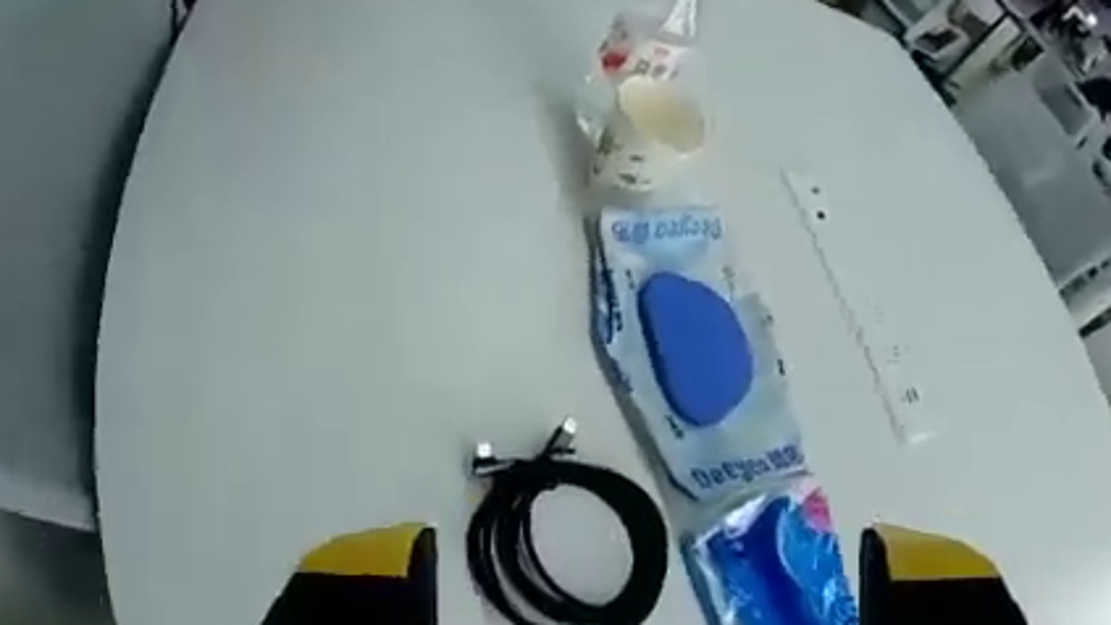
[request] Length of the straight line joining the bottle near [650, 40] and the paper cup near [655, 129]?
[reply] ~6.6 cm
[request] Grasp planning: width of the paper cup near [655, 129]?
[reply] ~6.8 cm
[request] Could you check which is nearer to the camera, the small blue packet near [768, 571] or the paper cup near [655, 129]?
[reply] The small blue packet
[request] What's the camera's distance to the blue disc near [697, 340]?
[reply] ~37.2 cm
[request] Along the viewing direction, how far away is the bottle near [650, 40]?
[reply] ~36.2 cm
